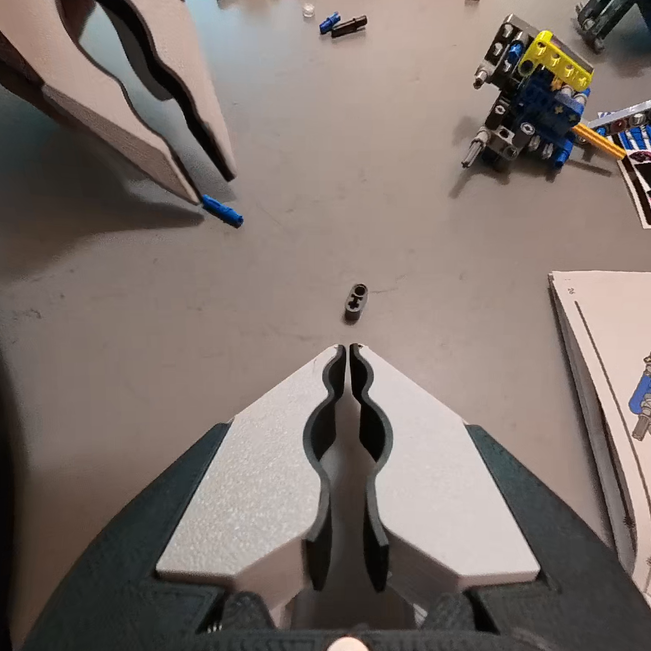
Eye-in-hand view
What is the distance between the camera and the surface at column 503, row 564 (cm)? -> Around 5.8 cm.
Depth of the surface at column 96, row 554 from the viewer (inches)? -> Estimated at 2.5 in.
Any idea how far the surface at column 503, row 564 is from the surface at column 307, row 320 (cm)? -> Close to 13.7 cm.
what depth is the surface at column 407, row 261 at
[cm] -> I'd estimate 19.8 cm.
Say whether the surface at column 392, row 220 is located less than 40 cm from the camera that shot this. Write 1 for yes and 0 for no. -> 1
